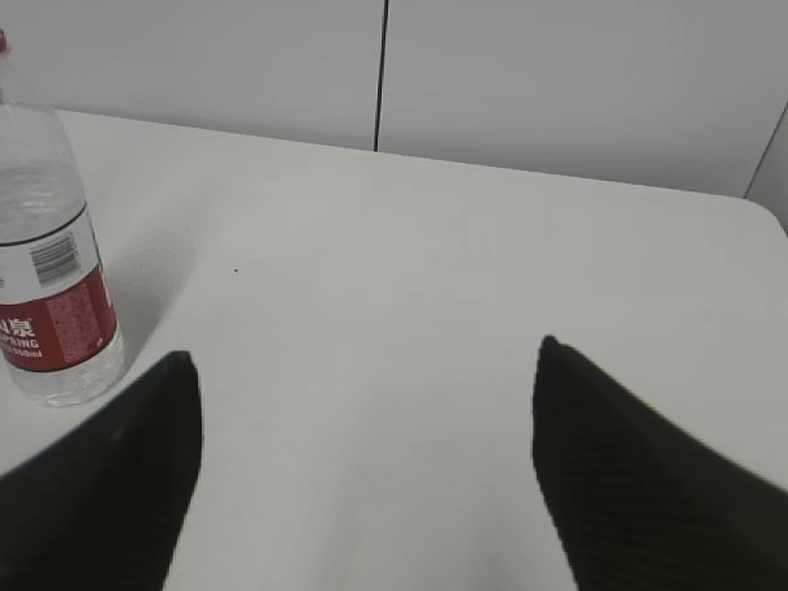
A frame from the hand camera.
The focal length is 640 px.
I need the approach-axis distance from the fingertips to the bottle at <22, 220>. Measure in millimetres. -> Approx. 182 mm
Must the jaws be moved left so they line up with the bottle at <22, 220>? Yes or no? -> Yes
